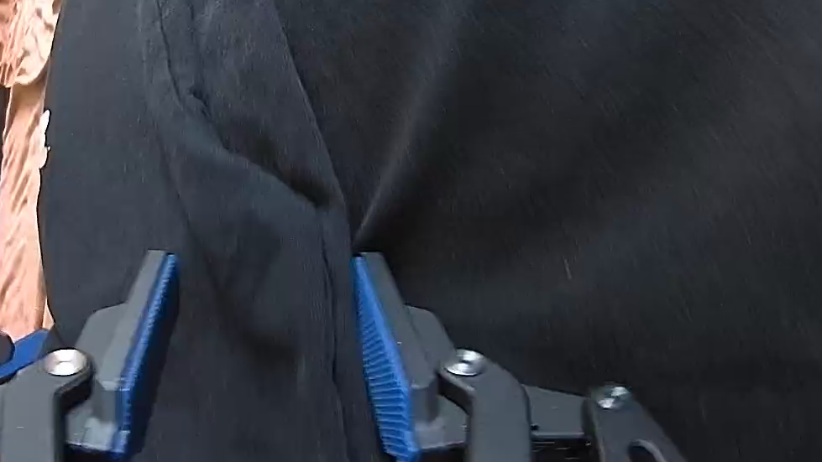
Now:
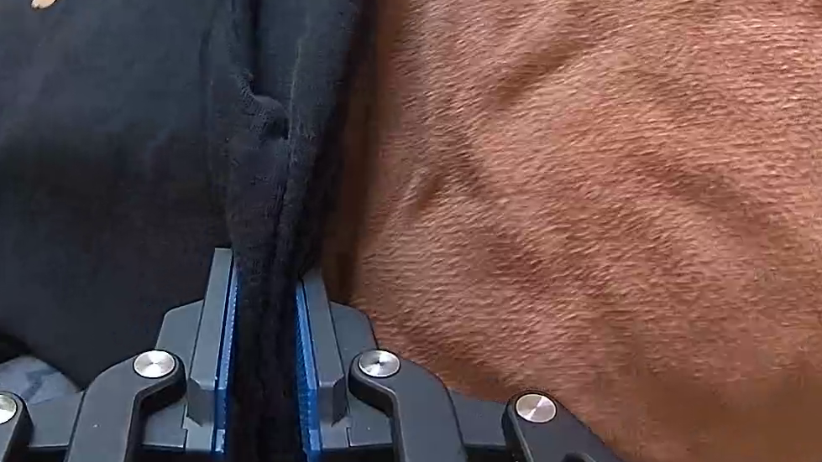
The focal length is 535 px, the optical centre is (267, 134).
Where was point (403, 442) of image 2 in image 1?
on the gripper
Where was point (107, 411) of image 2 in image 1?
on the gripper
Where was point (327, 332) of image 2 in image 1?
on the gripper
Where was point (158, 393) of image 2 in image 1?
on the gripper
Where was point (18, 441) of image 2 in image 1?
on the gripper
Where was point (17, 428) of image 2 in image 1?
on the gripper
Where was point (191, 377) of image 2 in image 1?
on the gripper
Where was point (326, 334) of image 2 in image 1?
on the gripper
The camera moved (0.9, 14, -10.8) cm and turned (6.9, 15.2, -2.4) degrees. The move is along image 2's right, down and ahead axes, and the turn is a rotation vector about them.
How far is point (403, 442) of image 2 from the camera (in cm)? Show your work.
Match in image 1: it moves with the camera, so can't triangulate
Depth by eye ≈ 6.1 cm
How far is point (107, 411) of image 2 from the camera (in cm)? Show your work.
Match in image 1: it moves with the camera, so can't triangulate
Depth by eye ≈ 6.8 cm
